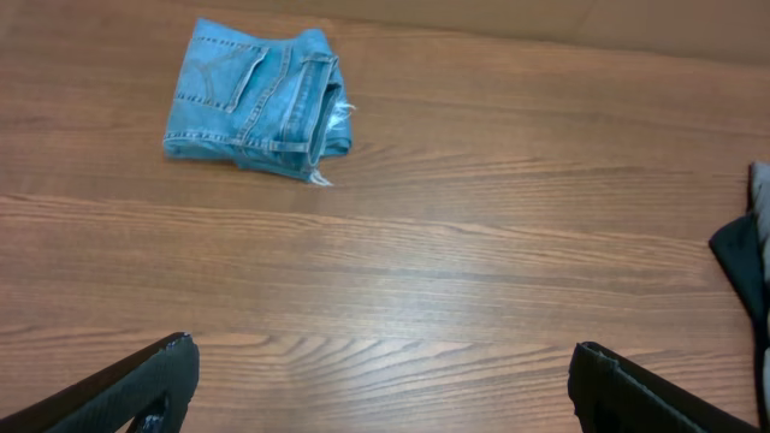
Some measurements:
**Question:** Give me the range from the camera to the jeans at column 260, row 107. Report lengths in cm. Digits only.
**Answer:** 52.3

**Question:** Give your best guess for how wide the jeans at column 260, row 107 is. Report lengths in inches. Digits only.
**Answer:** 9.3

